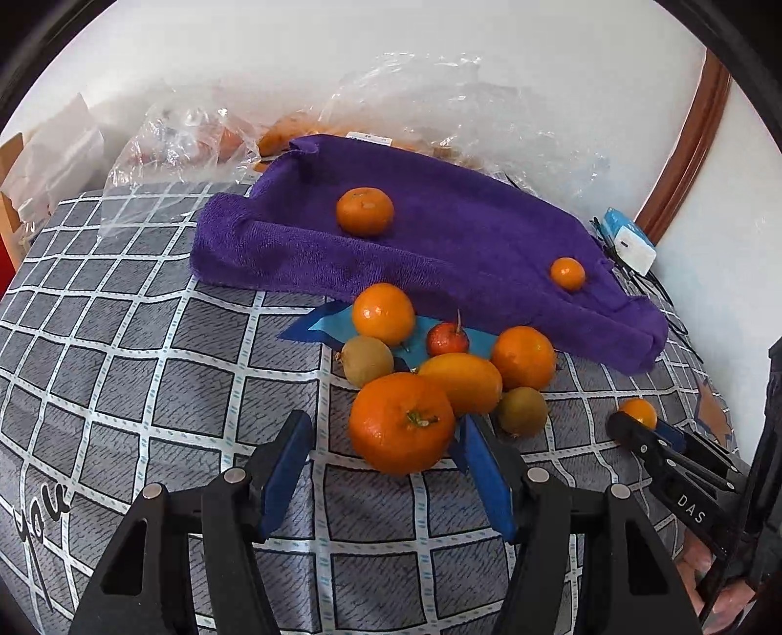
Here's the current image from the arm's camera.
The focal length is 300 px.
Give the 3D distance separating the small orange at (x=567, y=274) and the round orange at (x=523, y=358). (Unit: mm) 135 mm
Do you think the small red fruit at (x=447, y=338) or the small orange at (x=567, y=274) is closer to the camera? The nearer one is the small red fruit.
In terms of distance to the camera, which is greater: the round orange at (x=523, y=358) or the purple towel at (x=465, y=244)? The more distant is the purple towel.
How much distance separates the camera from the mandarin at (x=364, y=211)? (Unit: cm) The depth is 18.9 cm.
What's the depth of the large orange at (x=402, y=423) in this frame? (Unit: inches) The camera is 4.0 in from the large orange at (x=402, y=423).
